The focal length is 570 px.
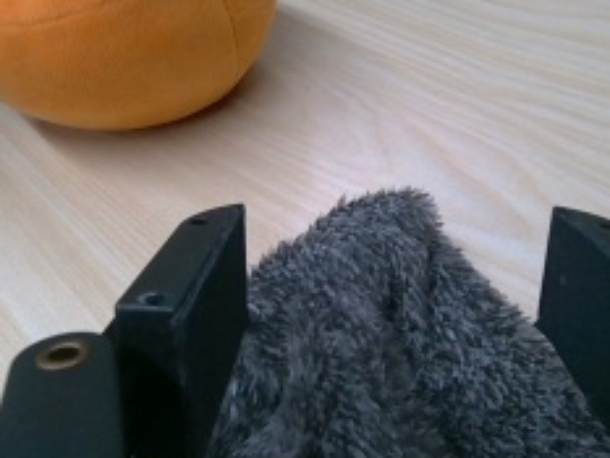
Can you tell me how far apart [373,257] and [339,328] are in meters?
0.03

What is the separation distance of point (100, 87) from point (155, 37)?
28mm

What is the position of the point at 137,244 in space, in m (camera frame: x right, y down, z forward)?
(-0.059, 0.005, 0.207)

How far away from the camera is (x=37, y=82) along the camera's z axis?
201mm

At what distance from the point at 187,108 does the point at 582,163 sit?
0.15 meters

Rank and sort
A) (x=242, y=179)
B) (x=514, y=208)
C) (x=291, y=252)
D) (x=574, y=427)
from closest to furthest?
(x=574, y=427) < (x=291, y=252) < (x=514, y=208) < (x=242, y=179)

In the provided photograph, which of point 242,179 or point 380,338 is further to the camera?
point 242,179

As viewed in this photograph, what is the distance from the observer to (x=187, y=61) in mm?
205

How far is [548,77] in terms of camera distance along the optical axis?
8.95 inches

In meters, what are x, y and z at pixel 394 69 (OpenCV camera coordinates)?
(0.040, -0.071, 0.247)

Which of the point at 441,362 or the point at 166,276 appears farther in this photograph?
the point at 441,362

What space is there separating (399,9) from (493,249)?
153mm

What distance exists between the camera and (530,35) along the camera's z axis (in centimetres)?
24.7

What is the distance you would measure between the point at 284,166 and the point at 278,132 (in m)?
0.02

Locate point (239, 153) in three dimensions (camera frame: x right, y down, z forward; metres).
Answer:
(-0.026, -0.031, 0.229)

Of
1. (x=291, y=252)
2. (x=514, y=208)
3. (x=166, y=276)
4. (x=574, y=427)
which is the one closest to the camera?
(x=166, y=276)

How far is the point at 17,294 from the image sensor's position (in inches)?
7.95

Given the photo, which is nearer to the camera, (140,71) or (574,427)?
(574,427)

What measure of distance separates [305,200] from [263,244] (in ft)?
0.08

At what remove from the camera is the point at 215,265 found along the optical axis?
0.273 feet

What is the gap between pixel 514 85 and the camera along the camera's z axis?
22.8 cm

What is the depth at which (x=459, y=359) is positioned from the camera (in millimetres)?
117

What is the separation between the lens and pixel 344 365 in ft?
0.38
